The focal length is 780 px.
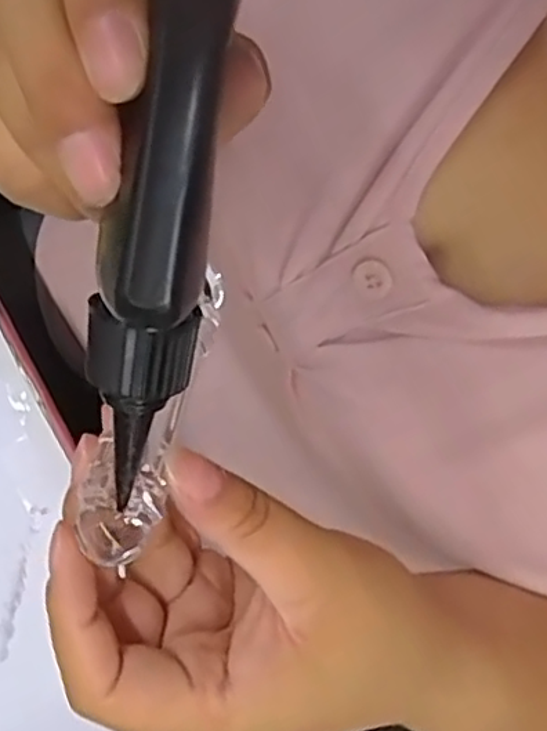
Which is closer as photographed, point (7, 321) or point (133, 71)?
point (133, 71)

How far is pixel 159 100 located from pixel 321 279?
0.17 m

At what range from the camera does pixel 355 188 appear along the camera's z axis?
0.924 ft

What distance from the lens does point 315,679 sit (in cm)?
21.7

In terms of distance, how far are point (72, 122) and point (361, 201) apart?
15.5cm

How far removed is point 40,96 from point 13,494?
0.32 metres

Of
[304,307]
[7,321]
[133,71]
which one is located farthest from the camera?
[7,321]

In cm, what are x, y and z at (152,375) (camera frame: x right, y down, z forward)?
(-2.8, 0.2, 17.7)

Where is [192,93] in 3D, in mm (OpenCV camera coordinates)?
(-15, -50, 139)

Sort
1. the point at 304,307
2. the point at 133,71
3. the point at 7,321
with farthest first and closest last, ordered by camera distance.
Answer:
the point at 7,321
the point at 304,307
the point at 133,71

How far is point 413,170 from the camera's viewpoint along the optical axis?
0.885 feet

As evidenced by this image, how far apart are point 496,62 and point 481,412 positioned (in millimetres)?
113

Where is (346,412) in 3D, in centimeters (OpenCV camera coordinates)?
(2.8, 1.9, 32.8)

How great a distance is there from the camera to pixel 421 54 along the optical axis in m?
0.26

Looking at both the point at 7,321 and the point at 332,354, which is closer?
the point at 332,354

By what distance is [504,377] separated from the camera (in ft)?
0.89

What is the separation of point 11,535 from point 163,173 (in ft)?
1.06

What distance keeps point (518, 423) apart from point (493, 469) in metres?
0.02

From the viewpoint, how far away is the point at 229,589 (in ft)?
0.81

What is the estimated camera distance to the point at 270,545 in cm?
21.4

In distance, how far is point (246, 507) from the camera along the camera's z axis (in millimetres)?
213

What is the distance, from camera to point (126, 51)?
136 mm
